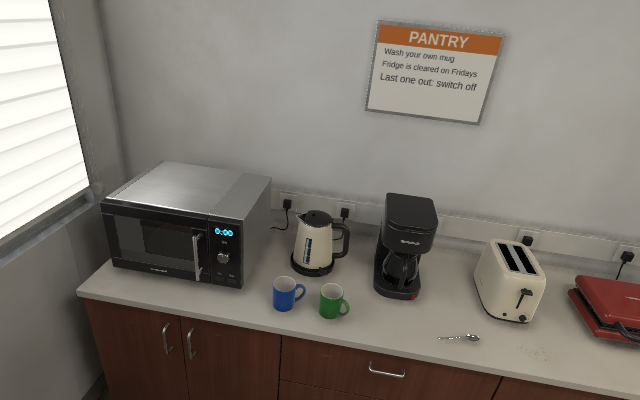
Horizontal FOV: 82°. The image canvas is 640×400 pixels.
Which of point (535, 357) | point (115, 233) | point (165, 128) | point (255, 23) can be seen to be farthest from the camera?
point (165, 128)

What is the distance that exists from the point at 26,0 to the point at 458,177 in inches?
63.54

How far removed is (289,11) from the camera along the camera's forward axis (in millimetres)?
1342

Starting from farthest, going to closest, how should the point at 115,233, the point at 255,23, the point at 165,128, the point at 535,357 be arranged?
the point at 165,128 > the point at 255,23 > the point at 115,233 > the point at 535,357

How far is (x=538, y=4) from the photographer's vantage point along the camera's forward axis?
4.003ft

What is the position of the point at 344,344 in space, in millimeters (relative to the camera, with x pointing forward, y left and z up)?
(1187, -79, -464)

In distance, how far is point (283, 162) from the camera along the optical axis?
1619 mm

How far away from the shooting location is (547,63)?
1.294m

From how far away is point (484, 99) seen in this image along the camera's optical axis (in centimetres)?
136.9

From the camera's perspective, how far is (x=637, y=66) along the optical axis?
1.258 m

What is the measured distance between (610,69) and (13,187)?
2.029 metres

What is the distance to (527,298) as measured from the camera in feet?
4.107

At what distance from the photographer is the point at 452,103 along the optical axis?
1.392 m

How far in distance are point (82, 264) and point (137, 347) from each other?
1.524 feet

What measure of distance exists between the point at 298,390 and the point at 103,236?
1.094m

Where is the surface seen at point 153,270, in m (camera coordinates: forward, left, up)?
(1.335, 0.602, -0.255)

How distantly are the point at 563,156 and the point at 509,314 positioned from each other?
649 mm

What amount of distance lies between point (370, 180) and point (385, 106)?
1.065 feet

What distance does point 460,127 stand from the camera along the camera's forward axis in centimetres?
143.8

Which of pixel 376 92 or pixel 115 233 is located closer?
pixel 115 233

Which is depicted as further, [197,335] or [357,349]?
[197,335]

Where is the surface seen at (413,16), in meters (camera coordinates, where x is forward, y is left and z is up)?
(1.290, -0.326, 0.641)
